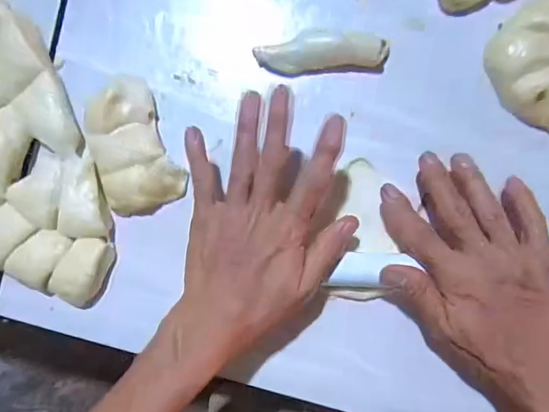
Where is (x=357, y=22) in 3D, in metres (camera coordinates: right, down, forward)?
(0.064, -0.138, 0.342)

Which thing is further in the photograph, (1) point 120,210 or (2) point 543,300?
(1) point 120,210

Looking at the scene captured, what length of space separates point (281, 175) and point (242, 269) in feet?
0.221

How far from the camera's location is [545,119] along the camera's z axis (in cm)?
31.6

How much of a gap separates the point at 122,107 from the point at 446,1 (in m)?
0.252

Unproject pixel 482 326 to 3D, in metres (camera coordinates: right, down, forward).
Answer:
(0.139, 0.081, 0.274)

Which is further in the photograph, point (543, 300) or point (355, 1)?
point (355, 1)

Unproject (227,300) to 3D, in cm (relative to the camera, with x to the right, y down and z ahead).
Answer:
(-3.0, 6.2, 27.4)

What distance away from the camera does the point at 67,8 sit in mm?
355

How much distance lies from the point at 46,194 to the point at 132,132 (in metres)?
0.081

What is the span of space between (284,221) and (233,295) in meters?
0.060

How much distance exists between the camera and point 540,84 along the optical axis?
1.029ft

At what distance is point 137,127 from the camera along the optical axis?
0.331 metres

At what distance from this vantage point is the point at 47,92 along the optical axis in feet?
1.116

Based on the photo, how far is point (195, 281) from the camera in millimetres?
284

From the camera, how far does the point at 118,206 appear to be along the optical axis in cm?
33.4

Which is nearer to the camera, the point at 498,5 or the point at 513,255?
the point at 513,255

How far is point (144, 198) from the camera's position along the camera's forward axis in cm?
33.3

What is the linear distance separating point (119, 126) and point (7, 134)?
8.7cm

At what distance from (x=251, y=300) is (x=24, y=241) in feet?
0.608

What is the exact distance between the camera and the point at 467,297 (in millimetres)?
280
